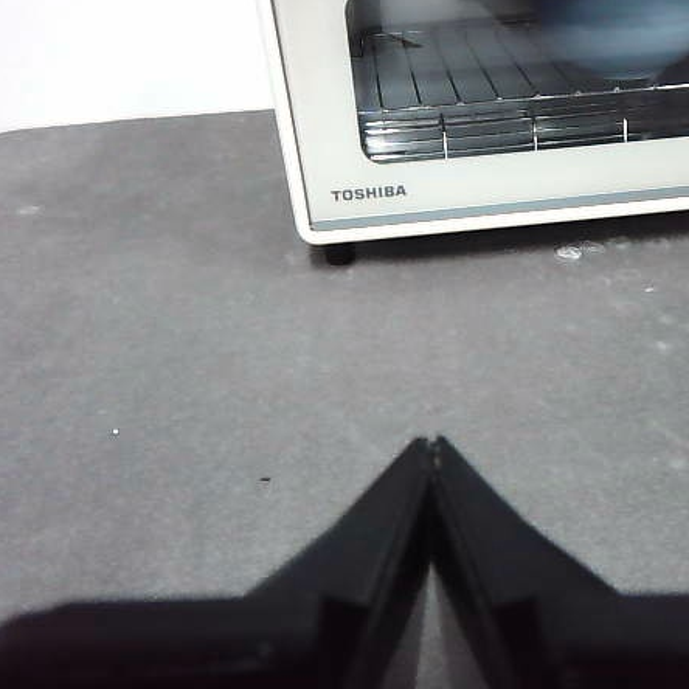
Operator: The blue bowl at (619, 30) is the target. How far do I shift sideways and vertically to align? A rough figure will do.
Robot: Right: 10 cm, up: 8 cm.
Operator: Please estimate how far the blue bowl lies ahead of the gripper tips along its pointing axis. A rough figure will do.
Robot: 28 cm.
